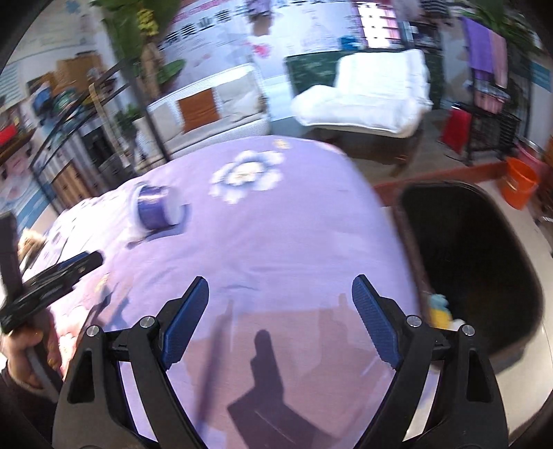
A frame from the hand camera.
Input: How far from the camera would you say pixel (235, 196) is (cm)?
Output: About 32.2 cm.
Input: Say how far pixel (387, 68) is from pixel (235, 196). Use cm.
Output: Somewhere around 171.9 cm.
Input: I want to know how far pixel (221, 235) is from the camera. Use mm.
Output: Approximately 267 mm.
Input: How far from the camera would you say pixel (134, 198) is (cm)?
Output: Estimated at 27.2 cm.
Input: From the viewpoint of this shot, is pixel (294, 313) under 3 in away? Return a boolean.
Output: false
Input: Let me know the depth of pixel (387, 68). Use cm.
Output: Close to 118.3 cm.
